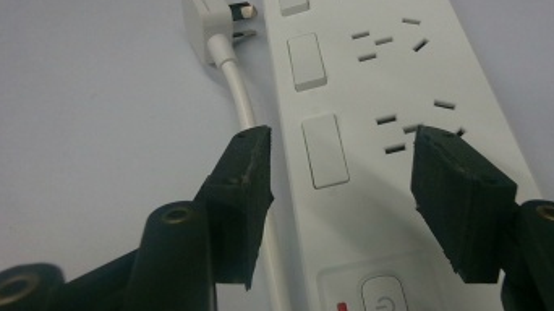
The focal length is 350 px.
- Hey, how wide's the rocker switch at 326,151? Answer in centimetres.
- 1.4 centimetres
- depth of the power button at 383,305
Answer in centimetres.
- 11.0 centimetres
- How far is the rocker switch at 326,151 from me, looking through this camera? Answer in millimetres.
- 138 millimetres
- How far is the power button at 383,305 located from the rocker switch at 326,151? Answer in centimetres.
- 5.7 centimetres
